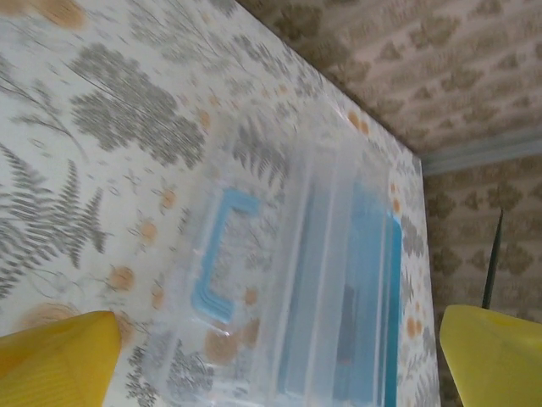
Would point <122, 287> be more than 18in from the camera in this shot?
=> no
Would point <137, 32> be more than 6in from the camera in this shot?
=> yes
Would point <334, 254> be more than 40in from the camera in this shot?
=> no
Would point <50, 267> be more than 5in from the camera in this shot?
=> yes
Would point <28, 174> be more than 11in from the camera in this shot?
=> no
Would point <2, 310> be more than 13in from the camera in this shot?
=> no
